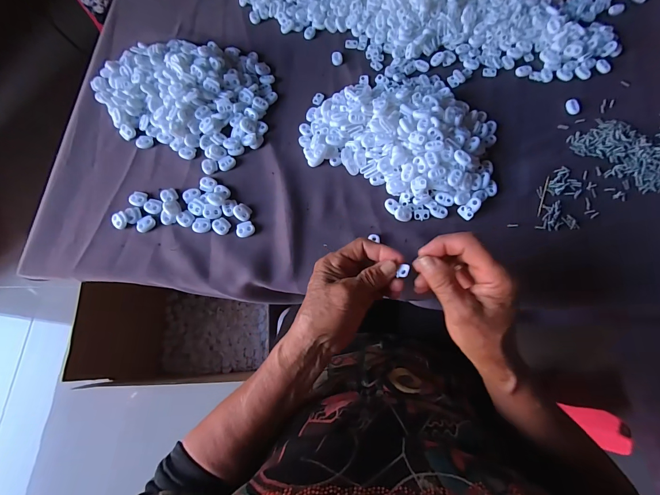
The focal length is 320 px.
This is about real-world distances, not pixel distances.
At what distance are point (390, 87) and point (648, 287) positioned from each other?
44.0cm

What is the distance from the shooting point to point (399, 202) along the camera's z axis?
40.2 centimetres

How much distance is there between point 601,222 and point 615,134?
0.406 ft

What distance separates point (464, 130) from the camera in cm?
41.2

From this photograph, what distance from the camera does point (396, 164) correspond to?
39.7 cm

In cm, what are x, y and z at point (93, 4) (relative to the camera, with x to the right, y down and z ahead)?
(-51.3, -52.8, 70.4)

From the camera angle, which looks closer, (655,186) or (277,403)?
(277,403)

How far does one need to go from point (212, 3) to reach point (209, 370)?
0.783 m

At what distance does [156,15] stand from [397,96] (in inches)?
16.29

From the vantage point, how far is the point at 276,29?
499 mm

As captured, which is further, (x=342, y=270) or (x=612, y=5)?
(x=612, y=5)

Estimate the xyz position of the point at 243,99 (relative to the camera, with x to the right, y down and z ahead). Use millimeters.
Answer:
(-119, -202, 443)

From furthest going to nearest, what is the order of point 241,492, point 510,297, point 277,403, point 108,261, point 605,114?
point 605,114
point 108,261
point 277,403
point 510,297
point 241,492

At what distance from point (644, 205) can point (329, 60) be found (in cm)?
45.4

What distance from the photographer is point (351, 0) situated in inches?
19.16

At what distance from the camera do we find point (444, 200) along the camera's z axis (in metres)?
0.397

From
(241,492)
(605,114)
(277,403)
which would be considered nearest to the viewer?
(241,492)

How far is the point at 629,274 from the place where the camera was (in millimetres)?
437

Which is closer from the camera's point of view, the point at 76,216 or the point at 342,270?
the point at 342,270

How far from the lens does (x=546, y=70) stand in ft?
1.505

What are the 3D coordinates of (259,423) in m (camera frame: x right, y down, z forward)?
(-0.062, 0.157, 0.288)

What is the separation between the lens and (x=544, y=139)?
429 millimetres

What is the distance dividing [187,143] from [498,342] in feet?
1.389
